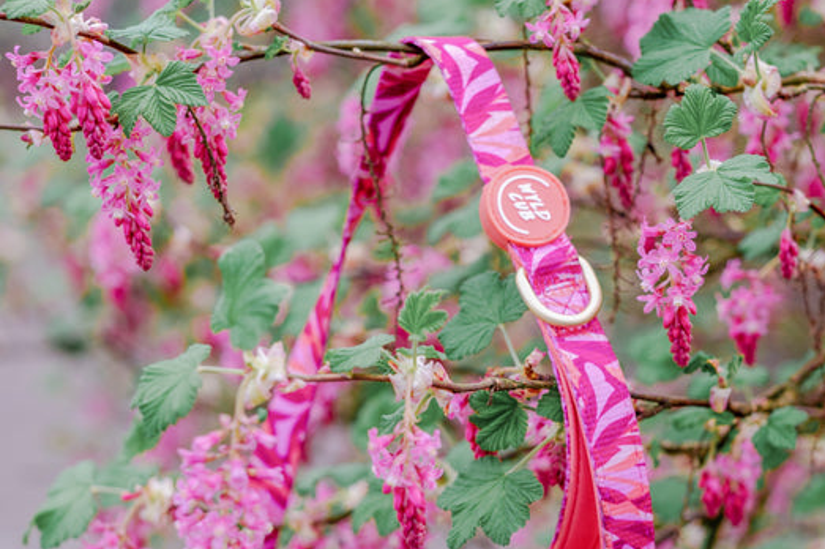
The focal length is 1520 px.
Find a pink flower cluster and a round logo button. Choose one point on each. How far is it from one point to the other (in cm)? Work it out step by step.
Pink flower cluster: at (98, 130), depth ≈ 67.7 cm
Round logo button: at (524, 207), depth ≈ 70.7 cm
Gap across the image ≈ 19.3 cm
Depth gap = 70.7 - 67.7 = 3.0 cm
Distance = √(gap across the image² + depth gap²) = √(19.3² + 3.0²) = 19.5 cm
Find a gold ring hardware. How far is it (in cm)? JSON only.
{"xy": [554, 314], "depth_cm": 68.4}
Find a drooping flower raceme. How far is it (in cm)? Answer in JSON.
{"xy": [224, 519], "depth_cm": 70.7}
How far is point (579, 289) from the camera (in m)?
0.696
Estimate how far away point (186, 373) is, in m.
0.746
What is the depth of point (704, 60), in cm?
74.4
